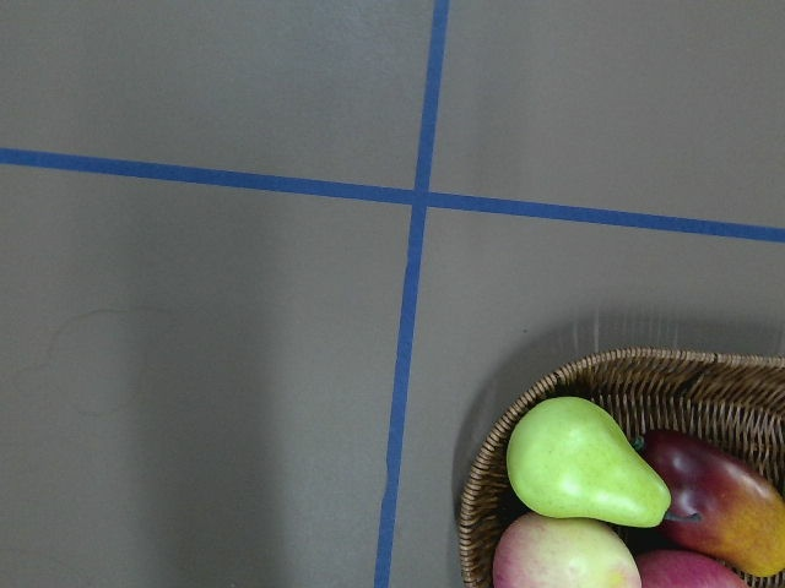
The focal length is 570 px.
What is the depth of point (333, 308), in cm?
37.5
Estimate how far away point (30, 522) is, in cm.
36.4
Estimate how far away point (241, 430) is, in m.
0.37
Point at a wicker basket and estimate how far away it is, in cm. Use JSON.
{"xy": [715, 397], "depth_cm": 37.9}
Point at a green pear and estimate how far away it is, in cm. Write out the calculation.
Pixel: (573, 464)
Edges: (507, 450), (650, 467)
Size in pixels = sqrt((650 - 507)^2 + (467 - 450)^2) = 144 px
Real size: about 7.9 cm
Distance from the camera = focal length * real size / size in pixels = 570 * 7.9 / 144 = 31.3 cm
